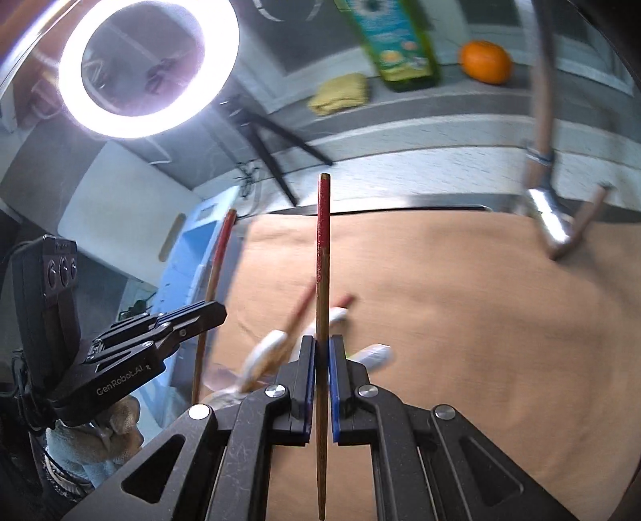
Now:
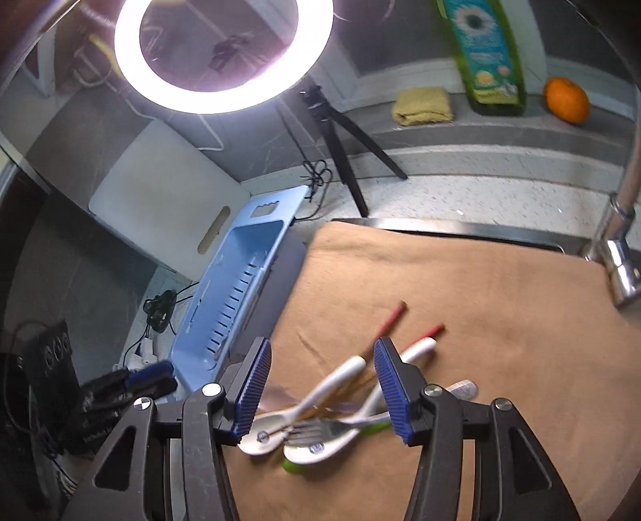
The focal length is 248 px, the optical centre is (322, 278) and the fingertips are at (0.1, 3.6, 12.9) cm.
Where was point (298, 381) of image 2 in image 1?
[238, 360]
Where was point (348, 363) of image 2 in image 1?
[269, 337]
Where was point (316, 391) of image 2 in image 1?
[247, 365]
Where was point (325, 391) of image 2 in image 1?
[256, 365]
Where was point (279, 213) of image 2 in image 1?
[215, 215]
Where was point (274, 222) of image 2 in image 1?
[211, 223]
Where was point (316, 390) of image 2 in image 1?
[246, 364]
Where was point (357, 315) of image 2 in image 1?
[281, 294]
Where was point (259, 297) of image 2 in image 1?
[204, 290]
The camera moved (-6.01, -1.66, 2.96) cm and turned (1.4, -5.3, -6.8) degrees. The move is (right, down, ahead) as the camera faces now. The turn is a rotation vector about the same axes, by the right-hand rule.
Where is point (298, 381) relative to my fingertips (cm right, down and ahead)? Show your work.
Match in image 1: (238, 360)
Lens distortion: too large to triangulate
Estimated depth ≈ 25.3 cm
Right of the camera ≈ -2.6 cm
Down from the camera ≈ 11.2 cm
From the fingertips = (right, down, depth) - fingertips = (-2.6, 11.2, 25.3) - (0.1, 3.6, 12.9) = (-2.7, 7.6, 12.4) cm
Between the fingers? no
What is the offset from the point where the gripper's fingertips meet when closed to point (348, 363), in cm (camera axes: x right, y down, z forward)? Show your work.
Match in image 1: (269, 337)
Lens distortion: small
Corrected for the turn = (269, 337) rotated by (-1.4, 5.3, 6.8) degrees = (285, 337)
Shift in x = 285 - 348 = -63 px
Pixels from centre = 285 - 322 = -37 px
Depth = (focal length × move right - pixels from centre × move ahead) / shift = (248 × (-6.01) - (-37) × 2.96) / (-63) = (-1490.48 - (-109.52)) / (-63) = -1380.96 / (-63) = 21.9 cm
Right of the camera ≈ 2.4 cm
Down from the camera ≈ 7.9 cm
From the fingertips = (right, down, depth) - fingertips = (2.4, 7.9, 21.9) - (0.1, 3.6, 12.9) = (2.3, 4.3, 9.0) cm
Between the fingers? no
